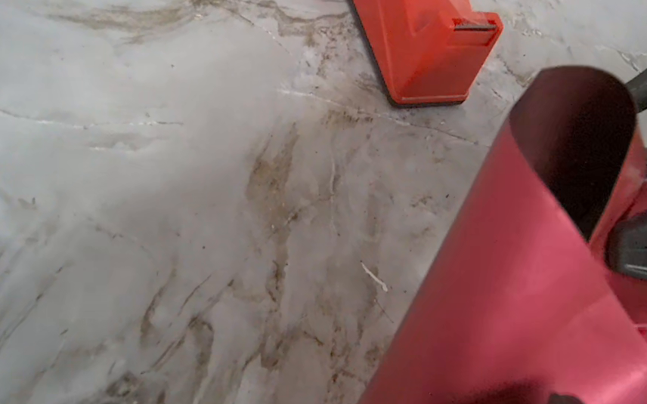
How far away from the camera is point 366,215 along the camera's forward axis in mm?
284

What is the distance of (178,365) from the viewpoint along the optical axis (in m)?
0.223

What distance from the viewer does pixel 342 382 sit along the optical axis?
24.1cm

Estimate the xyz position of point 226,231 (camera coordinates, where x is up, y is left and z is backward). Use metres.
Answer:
(-0.013, 0.047, -0.254)

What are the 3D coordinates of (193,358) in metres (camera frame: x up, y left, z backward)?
(-0.061, 0.055, -0.226)

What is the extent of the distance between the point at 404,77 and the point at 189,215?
150 mm

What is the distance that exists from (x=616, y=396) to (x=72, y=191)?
225 mm

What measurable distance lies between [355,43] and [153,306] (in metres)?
0.206

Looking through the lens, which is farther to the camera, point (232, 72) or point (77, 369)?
point (232, 72)

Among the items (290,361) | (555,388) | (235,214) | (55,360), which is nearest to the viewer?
(555,388)

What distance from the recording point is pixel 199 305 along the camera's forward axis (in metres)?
0.236

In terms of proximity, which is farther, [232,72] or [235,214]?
[232,72]

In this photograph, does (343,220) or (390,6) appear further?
(390,6)

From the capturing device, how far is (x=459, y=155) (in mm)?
324

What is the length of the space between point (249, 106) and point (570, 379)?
22.7 centimetres

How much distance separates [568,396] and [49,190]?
225 mm

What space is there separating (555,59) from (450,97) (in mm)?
140

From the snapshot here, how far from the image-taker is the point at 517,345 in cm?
9.9

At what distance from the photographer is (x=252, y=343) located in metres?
0.236

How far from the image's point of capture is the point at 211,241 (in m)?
0.250

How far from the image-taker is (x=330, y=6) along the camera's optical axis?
0.350 m

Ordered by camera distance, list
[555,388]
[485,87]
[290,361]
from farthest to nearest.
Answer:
[485,87], [290,361], [555,388]

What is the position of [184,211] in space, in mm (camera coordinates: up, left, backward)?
(-3, 67, -252)
